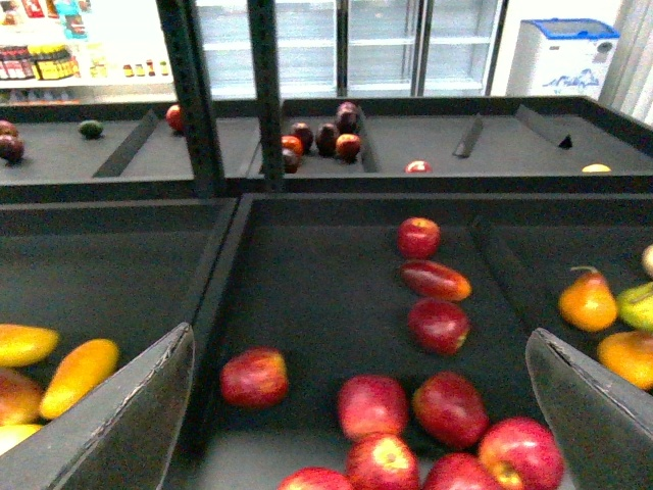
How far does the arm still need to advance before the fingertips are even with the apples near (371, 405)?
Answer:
25.0 cm.
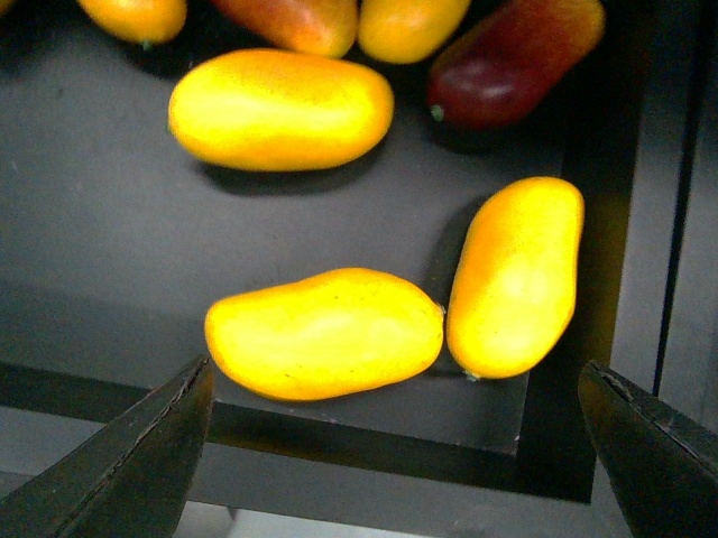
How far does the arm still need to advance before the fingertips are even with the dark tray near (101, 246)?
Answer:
14.3 cm.
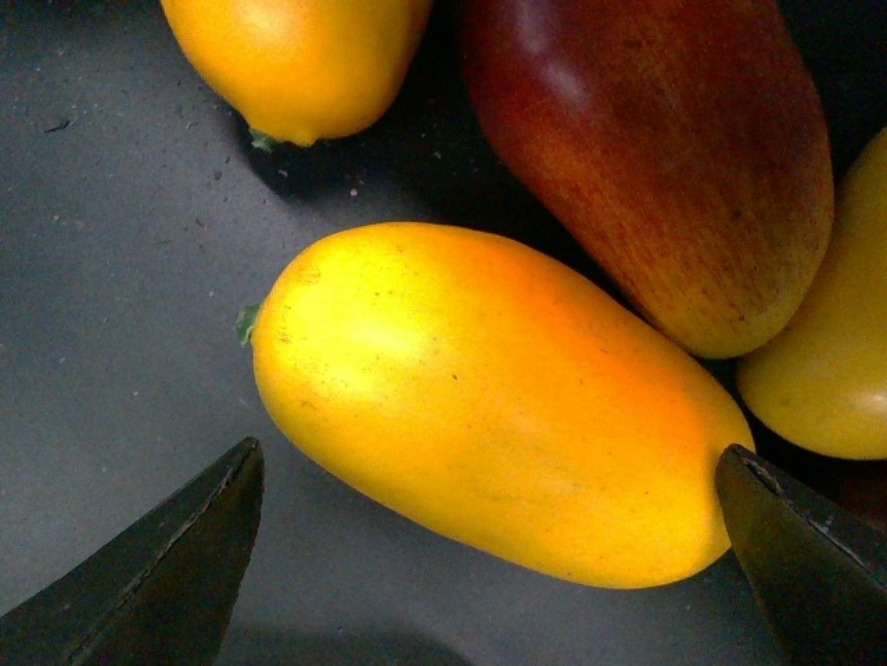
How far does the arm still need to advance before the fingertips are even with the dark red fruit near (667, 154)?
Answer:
2.1 cm.
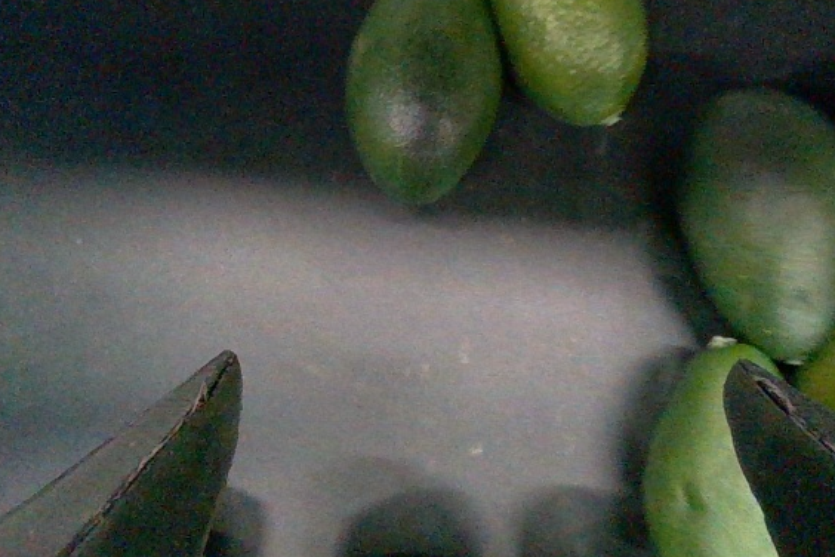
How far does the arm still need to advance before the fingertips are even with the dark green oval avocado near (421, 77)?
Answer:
12.9 cm.
